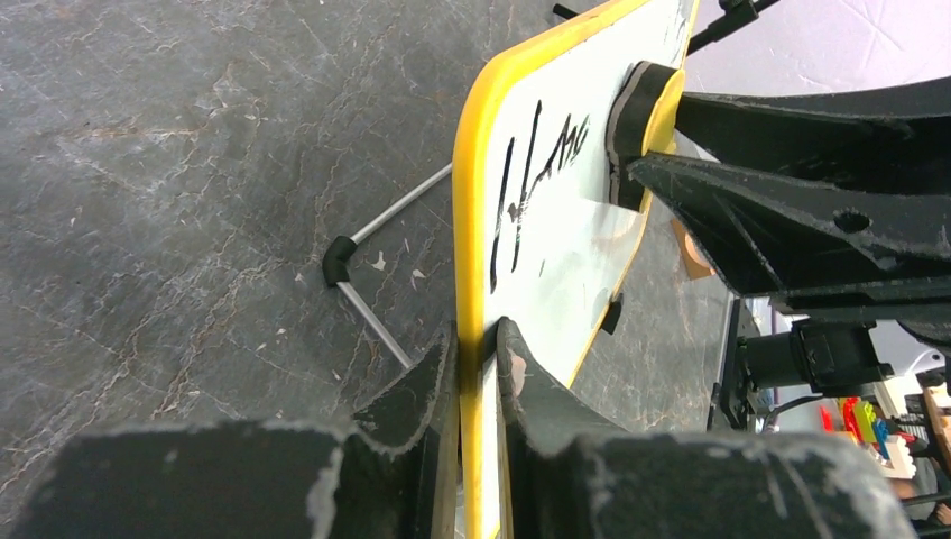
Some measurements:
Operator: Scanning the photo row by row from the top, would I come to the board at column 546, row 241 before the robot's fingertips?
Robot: yes
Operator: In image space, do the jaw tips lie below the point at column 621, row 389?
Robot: no
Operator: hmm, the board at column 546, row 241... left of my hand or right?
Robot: right
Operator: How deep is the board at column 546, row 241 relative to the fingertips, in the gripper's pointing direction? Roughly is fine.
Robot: about 3 cm
